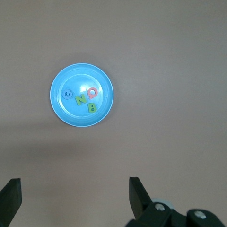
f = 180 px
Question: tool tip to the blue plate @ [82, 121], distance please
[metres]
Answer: 0.419m

